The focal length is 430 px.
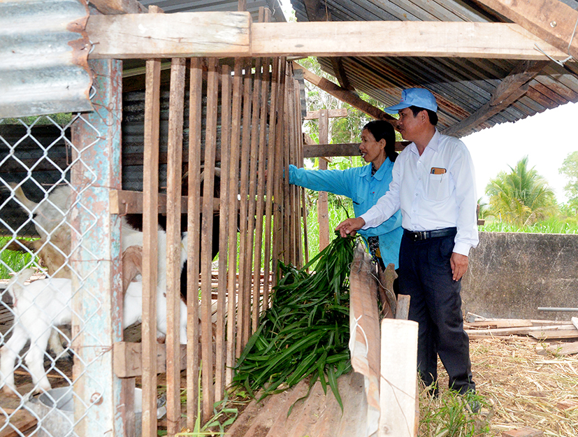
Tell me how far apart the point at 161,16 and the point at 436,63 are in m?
2.83

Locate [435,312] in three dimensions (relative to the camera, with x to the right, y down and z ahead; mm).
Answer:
(1053, 677, 3057)

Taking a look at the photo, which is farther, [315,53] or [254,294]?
[254,294]

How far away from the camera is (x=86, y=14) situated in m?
1.50

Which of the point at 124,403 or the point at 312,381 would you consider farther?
the point at 312,381

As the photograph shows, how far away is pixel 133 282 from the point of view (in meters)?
2.69

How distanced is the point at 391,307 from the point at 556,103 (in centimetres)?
224

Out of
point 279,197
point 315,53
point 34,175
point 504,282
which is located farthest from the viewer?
point 504,282

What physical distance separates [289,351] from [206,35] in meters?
1.96

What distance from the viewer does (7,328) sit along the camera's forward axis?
3.72 metres

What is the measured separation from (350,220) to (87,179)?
91.8 inches

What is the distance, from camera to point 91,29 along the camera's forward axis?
1.61m

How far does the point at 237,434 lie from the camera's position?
214cm

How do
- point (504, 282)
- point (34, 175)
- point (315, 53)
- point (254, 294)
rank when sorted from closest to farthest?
point (315, 53), point (254, 294), point (34, 175), point (504, 282)

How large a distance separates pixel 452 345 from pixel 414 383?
71.1 inches

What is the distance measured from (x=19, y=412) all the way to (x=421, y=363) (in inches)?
104

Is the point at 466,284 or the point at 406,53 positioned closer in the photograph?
the point at 406,53

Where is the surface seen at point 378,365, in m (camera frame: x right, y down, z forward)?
(0.35, 0.57, 1.67)

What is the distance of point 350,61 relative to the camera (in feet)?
16.3

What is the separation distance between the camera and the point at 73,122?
5.58ft

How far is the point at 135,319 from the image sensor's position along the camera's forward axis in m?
2.69

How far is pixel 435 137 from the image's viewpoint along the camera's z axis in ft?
10.6

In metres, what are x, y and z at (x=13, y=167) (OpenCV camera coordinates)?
(-2.61, -0.48, 4.05)
